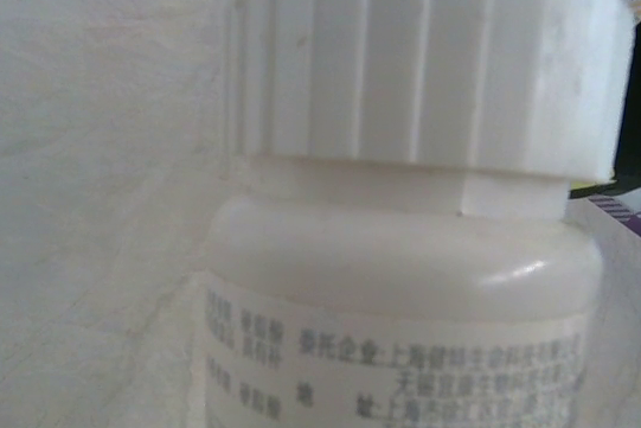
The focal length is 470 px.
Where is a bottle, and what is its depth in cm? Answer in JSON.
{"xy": [402, 286], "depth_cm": 4.7}
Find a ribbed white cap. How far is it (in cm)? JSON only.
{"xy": [481, 78], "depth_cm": 4.7}
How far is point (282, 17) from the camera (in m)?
0.051
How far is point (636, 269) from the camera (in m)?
0.512
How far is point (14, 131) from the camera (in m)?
0.326
